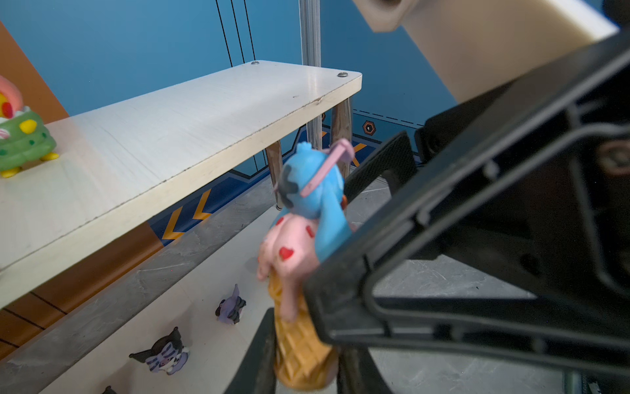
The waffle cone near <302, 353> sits 3 centimetres from the gripper's fingertips.
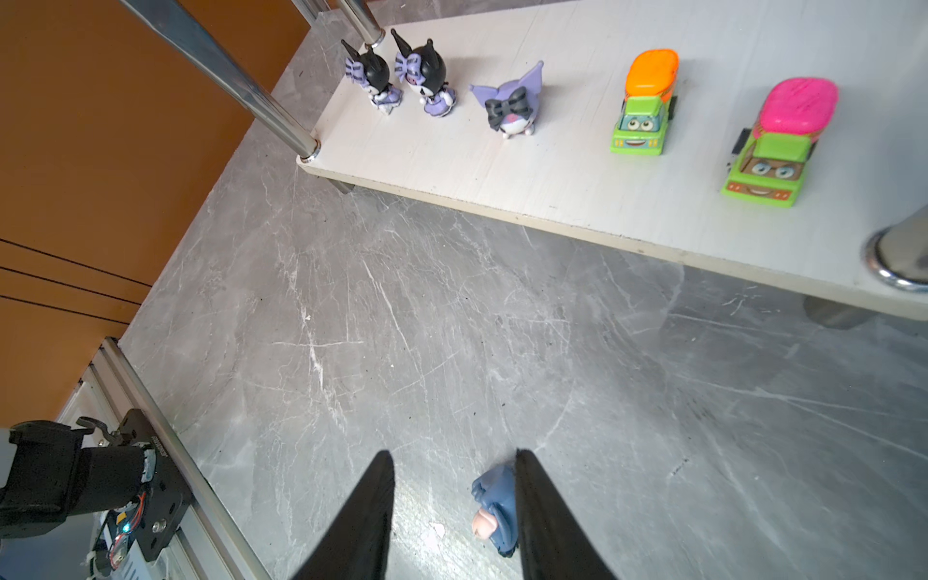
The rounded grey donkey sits 15 centimetres from the gripper's fingertips.
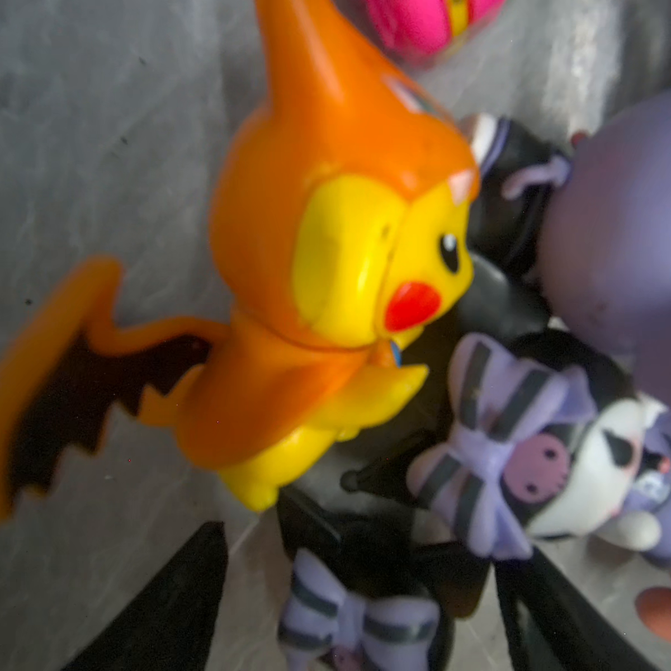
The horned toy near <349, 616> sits 2 centimetres from the gripper's fingertips.
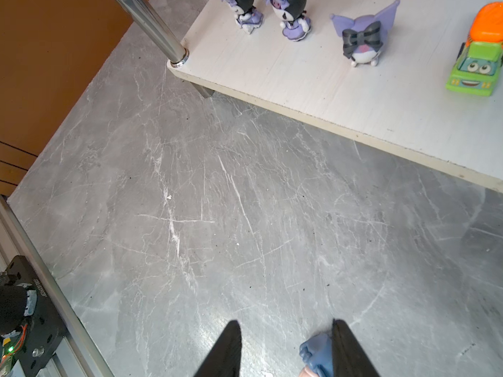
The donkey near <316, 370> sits 13 centimetres from the gripper's fingertips.
